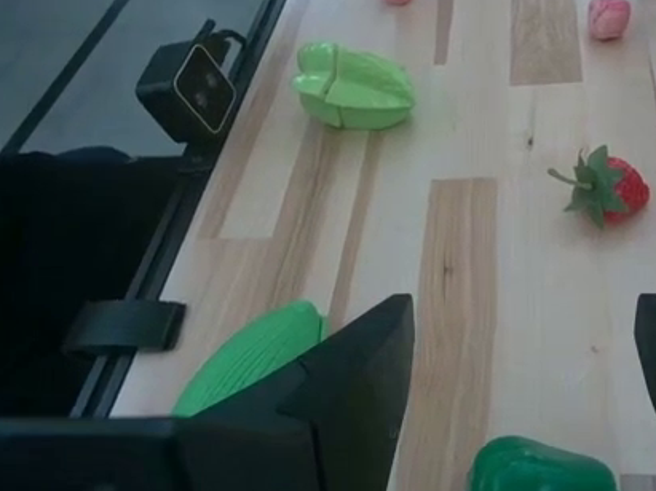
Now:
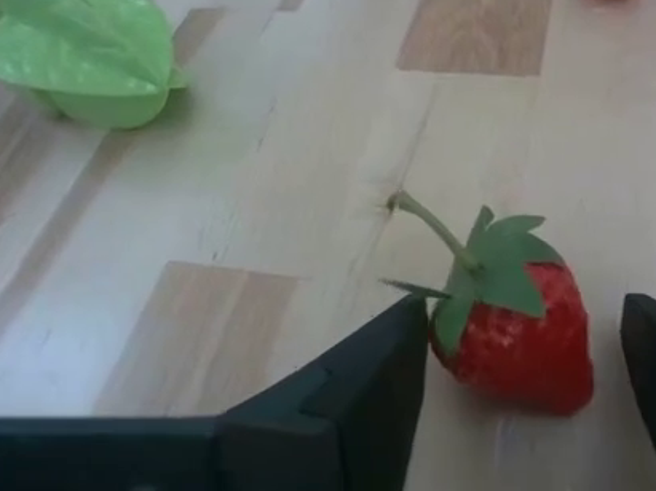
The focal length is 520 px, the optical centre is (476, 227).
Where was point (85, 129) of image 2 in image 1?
[354, 133]
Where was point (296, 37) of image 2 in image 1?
[451, 76]
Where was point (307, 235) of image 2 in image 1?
[494, 160]
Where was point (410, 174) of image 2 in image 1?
[535, 131]
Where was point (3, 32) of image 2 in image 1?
[339, 85]
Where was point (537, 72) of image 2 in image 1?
[581, 80]
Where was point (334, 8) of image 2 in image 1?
[465, 60]
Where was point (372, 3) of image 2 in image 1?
[485, 56]
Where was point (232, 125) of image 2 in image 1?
[435, 120]
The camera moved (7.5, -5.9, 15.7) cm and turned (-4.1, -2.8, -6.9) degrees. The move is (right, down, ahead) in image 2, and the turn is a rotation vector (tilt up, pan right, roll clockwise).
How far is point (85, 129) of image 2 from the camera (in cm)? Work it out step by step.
Match in image 1: (354, 133)
Lens distortion: small
Without the rotation = (354, 133) rotated by (4.1, 2.8, 6.9) degrees = (393, 83)
Disparity in x = 393 - 85 = 308 px
Pixels from centre = 393 - 476 = -83 px
Depth = (focal length * move right - pixels from centre * move ahead) / disparity = (520 * 7.5 - (-83) * 15.7) / 308 = (3900 - (-1303.1)) / 308 = 5203.1 / 308 = 16.9 cm
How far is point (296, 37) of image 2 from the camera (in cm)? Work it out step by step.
Match in image 1: (451, 76)
Lens distortion: small
Without the rotation = (451, 76) rotated by (4.1, 2.8, 6.9) degrees = (497, 34)
Disparity in x = 497 - 296 = 201 px
Pixels from centre = 497 - 476 = 21 px
Depth = (focal length * move right - pixels from centre * move ahead) / disparity = (520 * 7.5 - 21 * 15.7) / 201 = (3900 - 329.7) / 201 = 3570.3 / 201 = 17.8 cm
